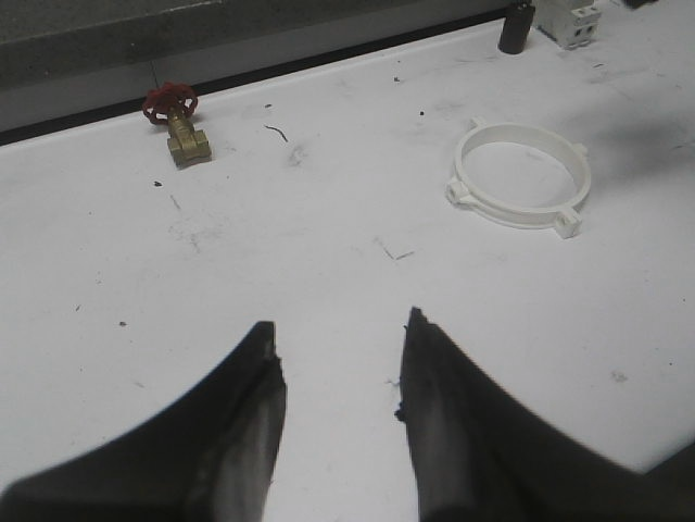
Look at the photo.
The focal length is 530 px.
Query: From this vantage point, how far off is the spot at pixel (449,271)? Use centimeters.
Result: about 42.4 centimeters
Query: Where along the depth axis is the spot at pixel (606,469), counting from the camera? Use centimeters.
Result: about 6.8 centimeters
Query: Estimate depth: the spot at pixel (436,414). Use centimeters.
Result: about 9.8 centimeters
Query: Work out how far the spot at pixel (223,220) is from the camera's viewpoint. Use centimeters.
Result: about 45.3 centimeters
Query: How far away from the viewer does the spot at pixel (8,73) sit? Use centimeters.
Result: about 46.3 centimeters
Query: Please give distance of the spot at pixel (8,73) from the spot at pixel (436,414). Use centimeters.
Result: about 50.9 centimeters
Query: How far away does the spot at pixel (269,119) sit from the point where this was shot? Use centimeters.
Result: about 54.3 centimeters
